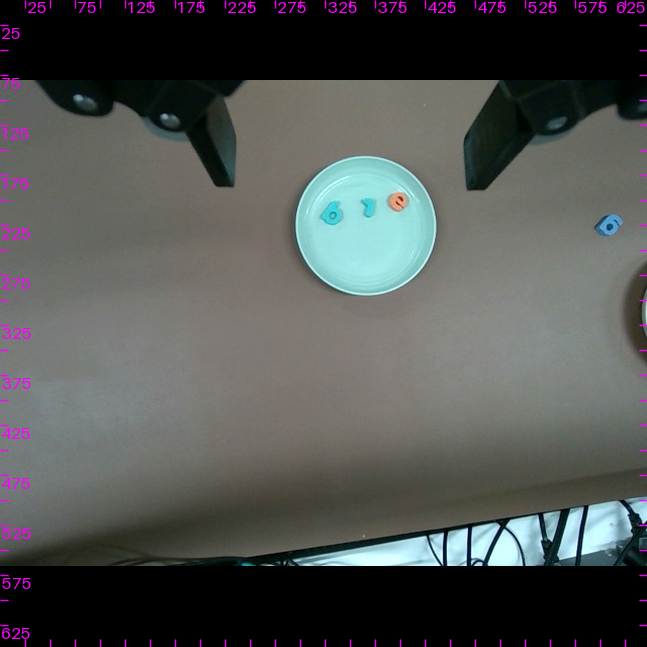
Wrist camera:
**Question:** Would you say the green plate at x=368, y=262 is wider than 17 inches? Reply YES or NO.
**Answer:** NO

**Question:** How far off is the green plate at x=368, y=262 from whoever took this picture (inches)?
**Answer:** 22.4 inches

